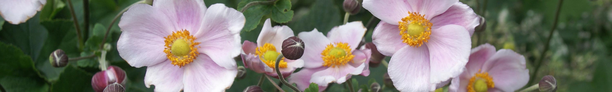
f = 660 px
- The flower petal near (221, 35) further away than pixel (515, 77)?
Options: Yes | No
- No
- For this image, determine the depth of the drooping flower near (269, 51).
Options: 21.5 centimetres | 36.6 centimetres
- 36.6 centimetres
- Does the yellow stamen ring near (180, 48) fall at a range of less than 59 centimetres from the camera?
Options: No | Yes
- Yes
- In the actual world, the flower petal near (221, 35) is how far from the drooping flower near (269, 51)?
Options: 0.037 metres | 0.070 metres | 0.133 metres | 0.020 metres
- 0.037 metres
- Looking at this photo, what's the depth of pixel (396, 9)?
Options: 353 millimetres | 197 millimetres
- 353 millimetres
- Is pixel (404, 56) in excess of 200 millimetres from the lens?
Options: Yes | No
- Yes
